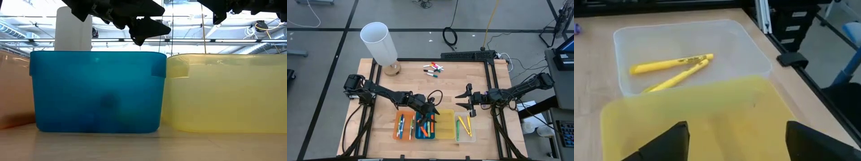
[request] For this image, determine the depth of the yellow markers @ 670,65.
[reply] About 350 millimeters
[request] For this image, determine the depth of the spot at 574,27.
[reply] About 372 millimeters
[request] For this image, determine the depth of the spot at 747,16.
[reply] About 509 millimeters
[request] For this image, determine the depth of the spot at 849,16.
[reply] About 2464 millimeters
[request] For this image, determine the depth of the spot at 776,116.
[reply] About 272 millimeters
[request] For this image, determine the depth of the spot at 578,57.
[reply] About 342 millimeters
[request] Is the spot at 606,61 at a shallower depth than the spot at 609,126? Write 1 for yes and 0 for no.
[reply] 0
[request] What is the Euclidean distance between the yellow markers @ 670,65 and the spot at 606,61?
[reply] About 101 millimeters
